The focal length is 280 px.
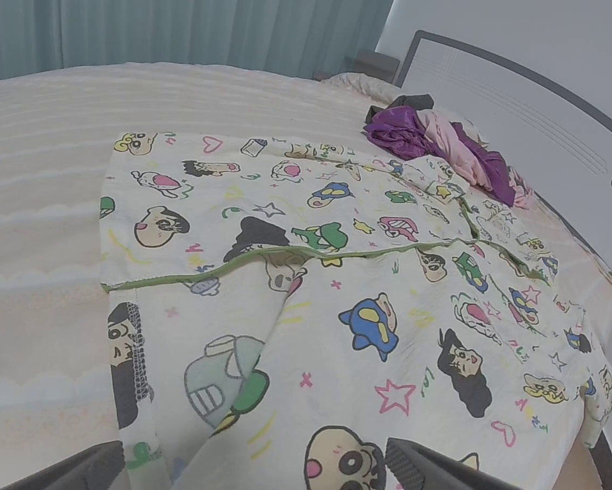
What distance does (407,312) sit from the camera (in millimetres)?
194

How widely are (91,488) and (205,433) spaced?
0.052m

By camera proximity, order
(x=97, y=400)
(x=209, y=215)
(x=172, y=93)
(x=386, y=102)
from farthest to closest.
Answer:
1. (x=386, y=102)
2. (x=172, y=93)
3. (x=209, y=215)
4. (x=97, y=400)

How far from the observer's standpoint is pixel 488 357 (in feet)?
0.620

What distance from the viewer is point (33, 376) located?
8.1 centimetres

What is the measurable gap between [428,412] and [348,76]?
1528 millimetres

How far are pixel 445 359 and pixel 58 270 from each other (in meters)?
0.260

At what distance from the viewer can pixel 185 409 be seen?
0.097m

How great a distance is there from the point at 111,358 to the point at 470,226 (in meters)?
0.433

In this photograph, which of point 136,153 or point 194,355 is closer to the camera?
point 194,355

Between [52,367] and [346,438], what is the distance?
0.482 ft

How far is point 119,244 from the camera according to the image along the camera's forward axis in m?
0.156

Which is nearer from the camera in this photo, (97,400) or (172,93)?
(97,400)

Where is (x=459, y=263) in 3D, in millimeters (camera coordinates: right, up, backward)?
(166, -14, -291)

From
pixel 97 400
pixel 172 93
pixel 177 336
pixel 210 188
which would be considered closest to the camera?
pixel 97 400

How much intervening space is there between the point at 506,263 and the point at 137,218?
0.409 metres

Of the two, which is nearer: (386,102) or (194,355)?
(194,355)

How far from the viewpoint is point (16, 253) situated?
0.422 feet

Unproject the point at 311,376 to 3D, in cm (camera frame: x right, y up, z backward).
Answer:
(0.4, -6.5, -12.9)

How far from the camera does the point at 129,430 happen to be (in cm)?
8.2

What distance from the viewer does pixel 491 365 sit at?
0.183m

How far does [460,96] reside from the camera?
4.084 ft

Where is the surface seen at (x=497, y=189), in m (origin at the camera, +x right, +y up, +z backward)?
(0.462, 0.149, -0.629)
